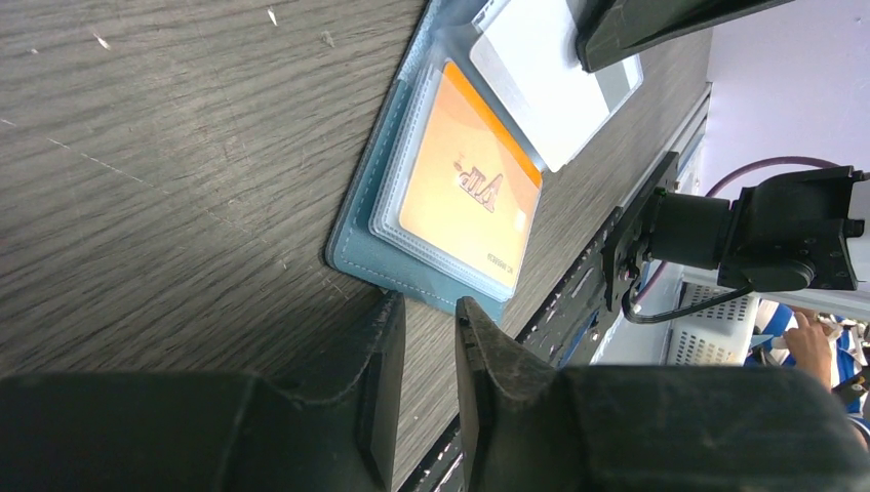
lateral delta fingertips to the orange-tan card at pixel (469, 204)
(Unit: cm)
Right 1.4 cm.

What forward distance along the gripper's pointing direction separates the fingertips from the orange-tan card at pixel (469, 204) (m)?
0.028 m.

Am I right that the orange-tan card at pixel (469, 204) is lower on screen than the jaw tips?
No.

